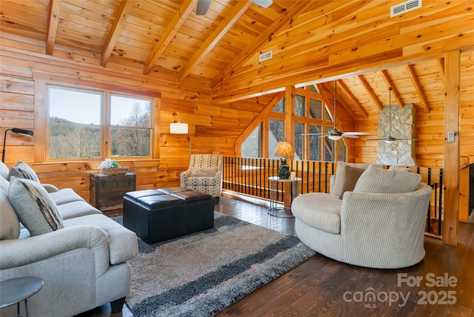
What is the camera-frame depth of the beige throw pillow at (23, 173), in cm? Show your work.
Opposite edges: (7, 177), (39, 181)
Actual size across the view ≈ 32.7 cm
Apparent size = √((39 - 7)² + (181 - 177)²) = 32 px
Focal length ≈ 250 px
Depth = focal length × actual size / apparent size = 250 × 32.7 / 32 = 255.5 cm
